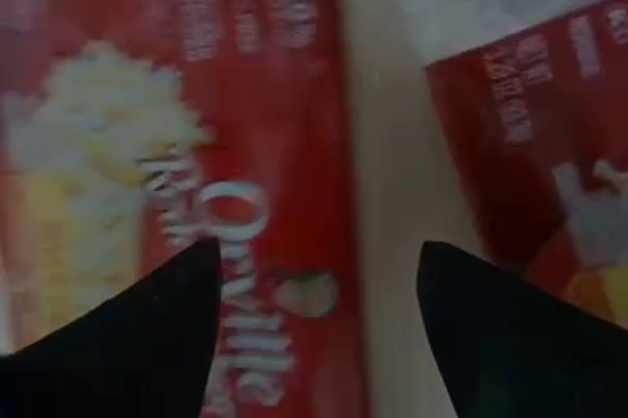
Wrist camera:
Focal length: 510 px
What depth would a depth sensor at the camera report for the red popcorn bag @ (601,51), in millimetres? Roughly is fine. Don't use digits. One hundred two millimetres.
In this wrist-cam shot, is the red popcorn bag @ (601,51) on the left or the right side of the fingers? Right.
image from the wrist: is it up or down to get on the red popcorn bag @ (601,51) Up.
